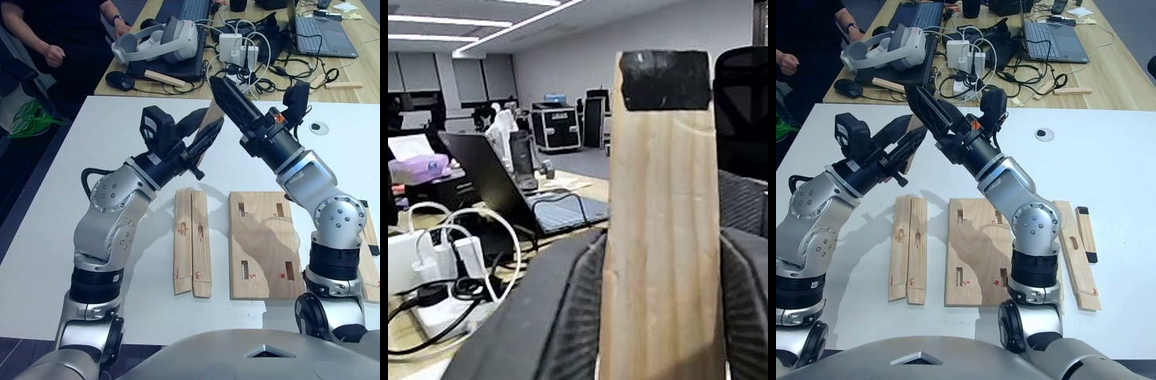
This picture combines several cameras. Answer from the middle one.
Kindly provide the distance between the surface at [702, 99] and the wooden stool leg at [664, 347]. I need it in inches. Digits only.
2.5

For this image, determine the depth of the wooden stool leg at [664, 347]. I need it in inches. Digits only.
3.2

How far back from the lens is the surface at [535, 271] (inches)? Digits only.
3.0

Depth-wise, the surface at [632, 312] or the surface at [643, 59]: which comes first?
surface at [632, 312]

I'd like the distance from the camera to the surface at [702, 99]. I need it in inches. Digits only.
4.0

How far back from the lens is the surface at [692, 62] (inches)? Digits only.
4.1

